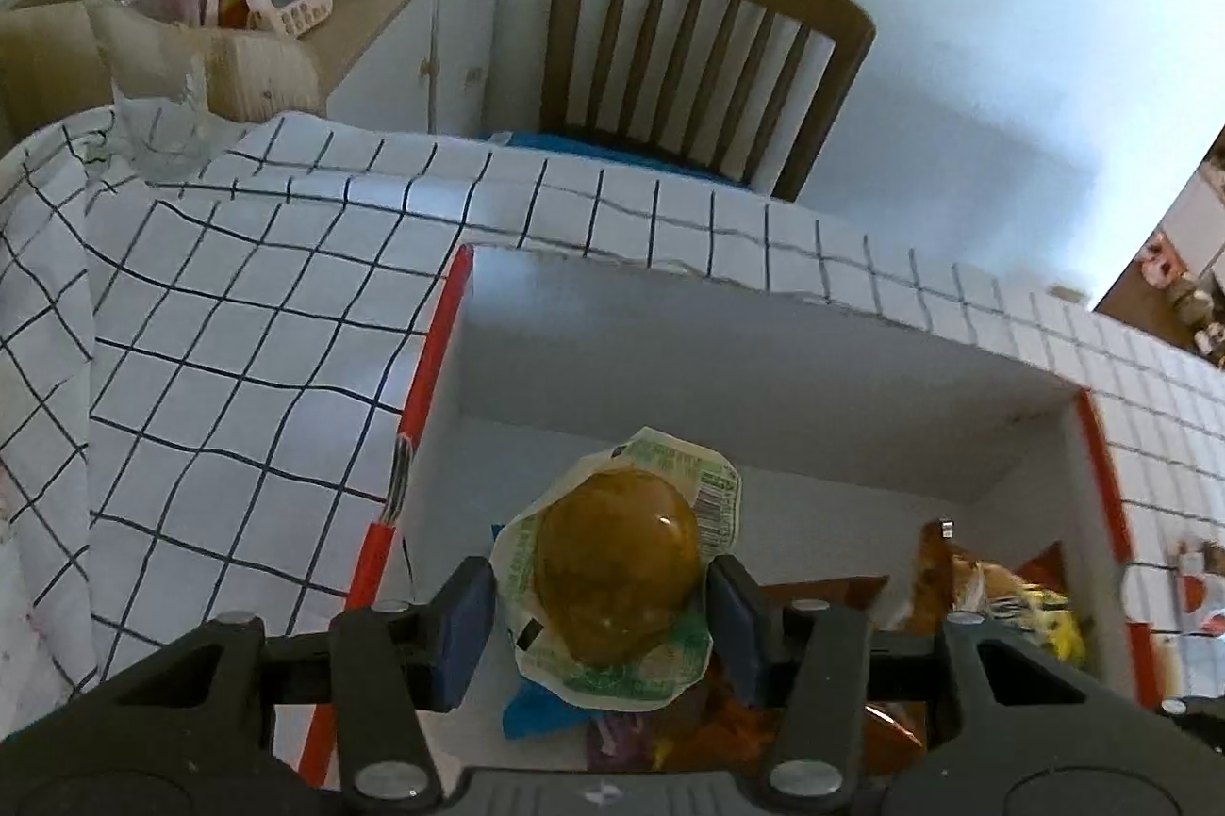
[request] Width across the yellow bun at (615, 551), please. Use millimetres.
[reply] 35
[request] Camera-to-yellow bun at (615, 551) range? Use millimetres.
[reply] 133
